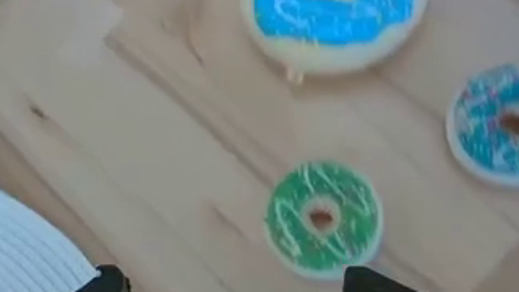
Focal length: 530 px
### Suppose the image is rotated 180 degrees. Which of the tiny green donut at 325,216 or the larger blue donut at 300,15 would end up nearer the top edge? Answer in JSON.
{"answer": "the tiny green donut"}

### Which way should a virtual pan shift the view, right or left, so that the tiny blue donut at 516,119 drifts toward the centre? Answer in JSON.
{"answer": "right"}

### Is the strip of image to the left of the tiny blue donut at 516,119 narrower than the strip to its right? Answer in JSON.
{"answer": "no"}

